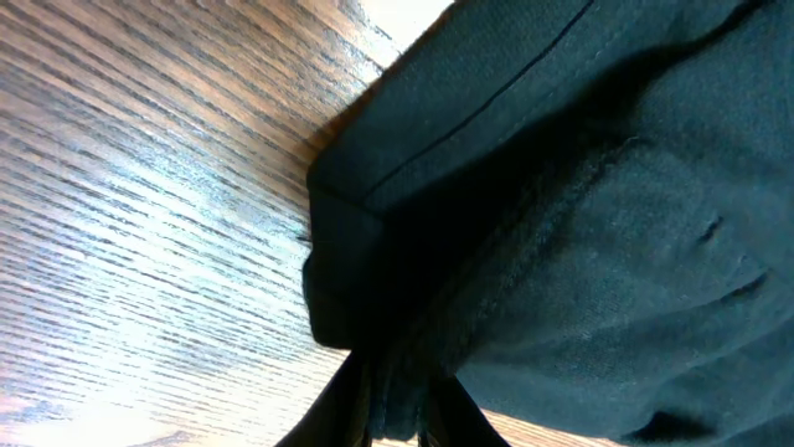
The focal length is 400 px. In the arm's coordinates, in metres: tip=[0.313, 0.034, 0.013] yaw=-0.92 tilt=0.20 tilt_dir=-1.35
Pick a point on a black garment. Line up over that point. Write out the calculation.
Black garment: at (552, 180)
Spot straight below the gripper: (384, 318)
Error right in the image ≈ 0.042 m
Error up in the image ≈ 0.037 m
Image right, in the arm's axes = (cos(yaw), sin(yaw)) = (cos(-0.92), sin(-0.92)) = (0.606, -0.796)
Image up, in the arm's axes = (-sin(yaw), cos(yaw)) = (0.796, 0.606)
Move = error right × image right + error up × image up = 0.042 × (0.606, -0.796) + 0.037 × (0.796, 0.606) = (0.055, -0.011) m
New position = tip + move = (0.313, 0.034) + (0.055, -0.011) = (0.368, 0.023) m
Distance to move = √(0.055² + (-0.011)²) = 0.056 m
Lined up before the move (within 0.02 m)? 0.056 ≥ 0.02, so no
